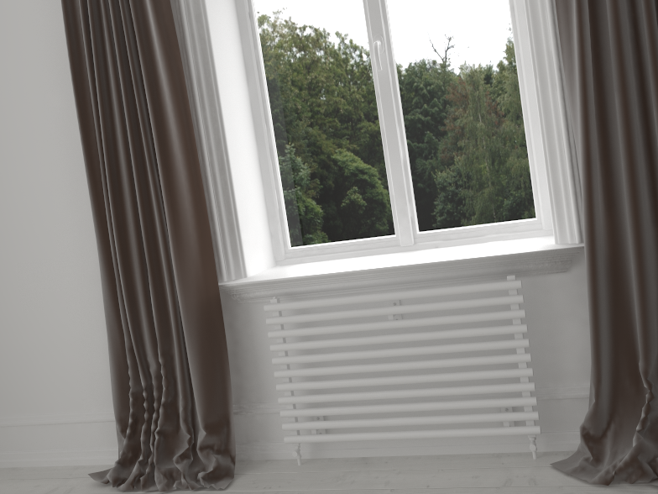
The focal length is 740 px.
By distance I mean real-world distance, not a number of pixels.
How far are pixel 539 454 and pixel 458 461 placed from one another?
10.4 inches

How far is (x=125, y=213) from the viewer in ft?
8.93

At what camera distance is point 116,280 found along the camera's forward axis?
277 cm

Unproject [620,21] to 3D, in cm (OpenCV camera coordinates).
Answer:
(84, -65, 211)

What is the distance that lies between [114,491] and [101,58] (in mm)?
1556

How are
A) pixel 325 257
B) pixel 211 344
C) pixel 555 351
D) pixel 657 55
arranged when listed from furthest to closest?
pixel 325 257
pixel 211 344
pixel 555 351
pixel 657 55

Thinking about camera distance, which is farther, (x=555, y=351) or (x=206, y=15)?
(x=206, y=15)

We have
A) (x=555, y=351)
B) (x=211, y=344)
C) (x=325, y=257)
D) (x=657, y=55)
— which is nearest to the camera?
(x=657, y=55)

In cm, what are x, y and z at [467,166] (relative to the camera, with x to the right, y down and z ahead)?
(53, -30, 281)

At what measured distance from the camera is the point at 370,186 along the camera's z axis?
2.93m

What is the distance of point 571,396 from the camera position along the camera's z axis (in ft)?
8.00

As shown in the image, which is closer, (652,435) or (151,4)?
(652,435)

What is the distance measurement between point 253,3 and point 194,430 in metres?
1.67

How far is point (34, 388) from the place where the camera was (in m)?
3.10

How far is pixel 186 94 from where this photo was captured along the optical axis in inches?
103

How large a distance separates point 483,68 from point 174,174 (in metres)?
1.20

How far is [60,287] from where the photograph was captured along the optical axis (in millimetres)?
2999

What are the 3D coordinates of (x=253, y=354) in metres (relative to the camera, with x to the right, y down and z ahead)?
(-0.28, 0.40, 2.78)

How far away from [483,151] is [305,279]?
2.73 feet

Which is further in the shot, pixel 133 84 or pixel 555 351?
pixel 133 84

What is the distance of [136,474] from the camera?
2692 millimetres

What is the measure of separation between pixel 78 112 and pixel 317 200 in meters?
0.96

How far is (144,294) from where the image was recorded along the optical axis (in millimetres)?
2734
